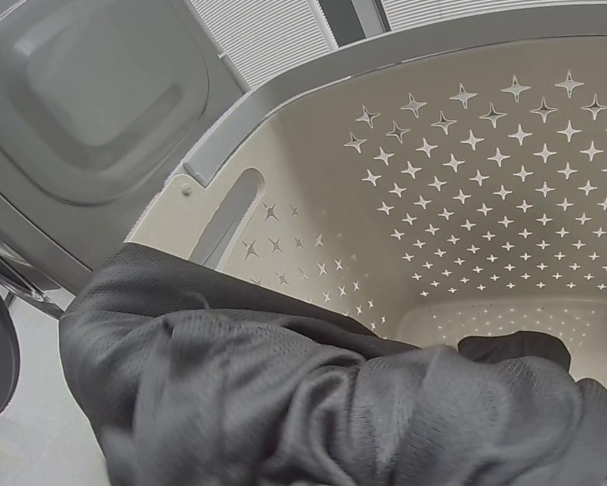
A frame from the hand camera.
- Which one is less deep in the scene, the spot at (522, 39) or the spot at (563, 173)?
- The spot at (522, 39)
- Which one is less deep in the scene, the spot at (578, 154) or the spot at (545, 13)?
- The spot at (545, 13)
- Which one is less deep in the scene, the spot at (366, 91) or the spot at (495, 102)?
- The spot at (495, 102)
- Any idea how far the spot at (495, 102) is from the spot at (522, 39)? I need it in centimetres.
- About 5.1 centimetres
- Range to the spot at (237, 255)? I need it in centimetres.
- About 24.6 centimetres
